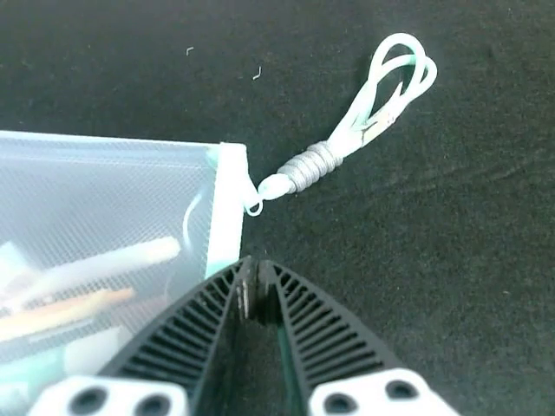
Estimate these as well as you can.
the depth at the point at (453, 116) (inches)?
9.1 in

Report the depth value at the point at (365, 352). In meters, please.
0.090 m

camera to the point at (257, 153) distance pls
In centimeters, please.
22.2 cm

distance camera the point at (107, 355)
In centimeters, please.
16.9 cm

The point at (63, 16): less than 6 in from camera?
Nope

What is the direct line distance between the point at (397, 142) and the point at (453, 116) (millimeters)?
39 mm

